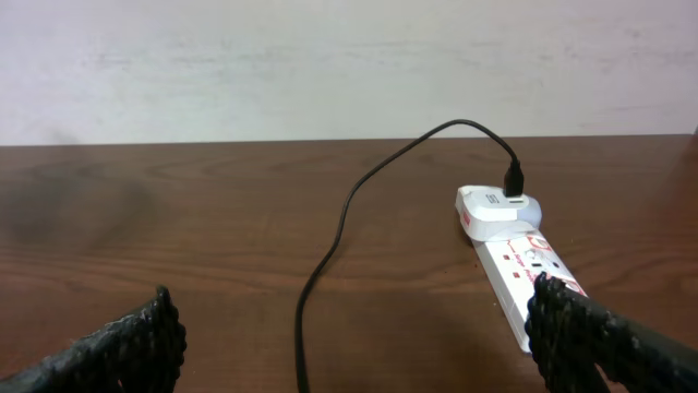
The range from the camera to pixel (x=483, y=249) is 0.34 m.
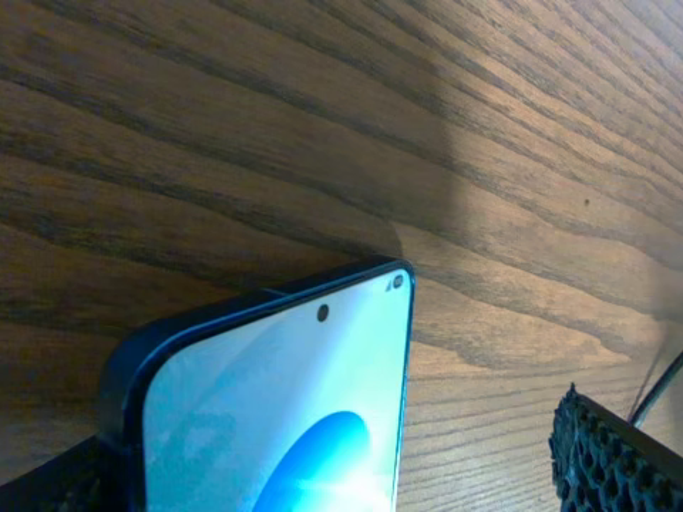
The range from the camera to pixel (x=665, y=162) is 0.18 m.
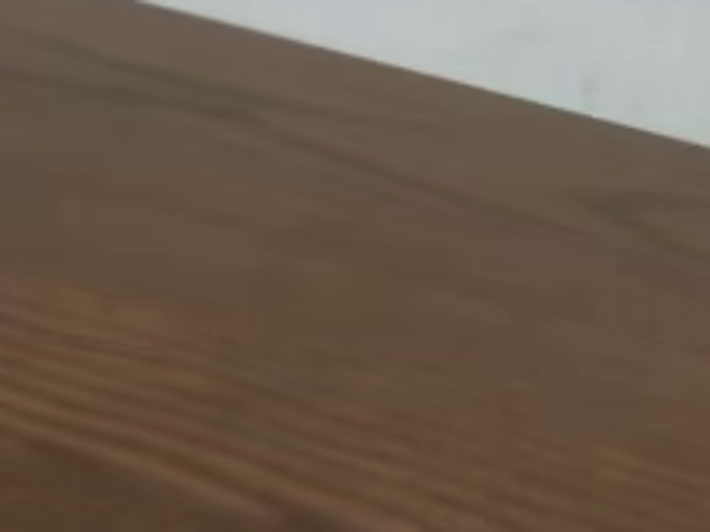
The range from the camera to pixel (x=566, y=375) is 0.40 m.
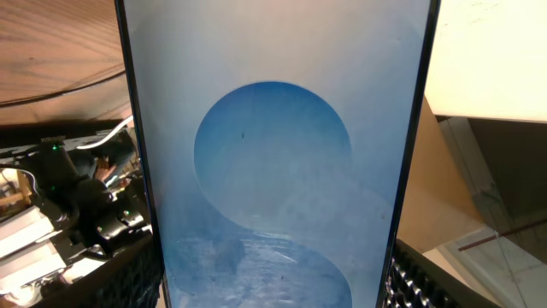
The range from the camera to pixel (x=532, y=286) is 1.61 m.
